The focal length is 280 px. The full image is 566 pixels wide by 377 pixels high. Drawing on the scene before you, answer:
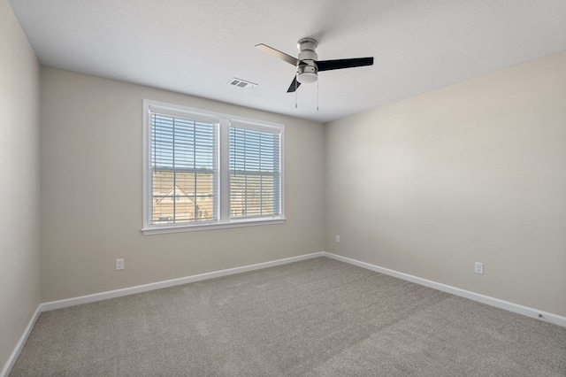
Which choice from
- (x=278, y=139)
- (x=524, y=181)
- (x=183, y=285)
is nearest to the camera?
(x=524, y=181)

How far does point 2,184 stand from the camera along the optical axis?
1807mm

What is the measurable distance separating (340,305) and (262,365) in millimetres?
1247

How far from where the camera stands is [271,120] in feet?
14.8

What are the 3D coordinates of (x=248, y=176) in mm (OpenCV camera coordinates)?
(-526, -184, 4297)

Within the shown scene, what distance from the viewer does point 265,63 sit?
2734mm

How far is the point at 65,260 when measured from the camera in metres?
2.91

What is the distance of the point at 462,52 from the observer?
8.31 feet

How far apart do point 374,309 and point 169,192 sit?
2763 mm

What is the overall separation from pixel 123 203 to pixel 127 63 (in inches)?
60.3

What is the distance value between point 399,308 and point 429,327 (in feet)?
1.39

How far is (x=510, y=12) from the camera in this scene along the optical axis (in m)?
1.97

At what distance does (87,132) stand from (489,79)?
4.36m

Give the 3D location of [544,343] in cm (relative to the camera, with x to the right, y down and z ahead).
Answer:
(208, 124, 222)

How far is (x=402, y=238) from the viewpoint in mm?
3861

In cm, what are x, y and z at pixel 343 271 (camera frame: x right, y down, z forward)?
(91, 124, 418)

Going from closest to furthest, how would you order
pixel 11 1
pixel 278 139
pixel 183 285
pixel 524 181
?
1. pixel 11 1
2. pixel 524 181
3. pixel 183 285
4. pixel 278 139

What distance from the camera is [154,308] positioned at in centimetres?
288

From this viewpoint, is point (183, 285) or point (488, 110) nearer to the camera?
point (488, 110)

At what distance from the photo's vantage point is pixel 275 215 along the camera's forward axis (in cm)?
462

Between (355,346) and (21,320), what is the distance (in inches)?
104

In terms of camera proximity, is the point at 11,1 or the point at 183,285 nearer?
the point at 11,1

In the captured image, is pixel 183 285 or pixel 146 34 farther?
pixel 183 285
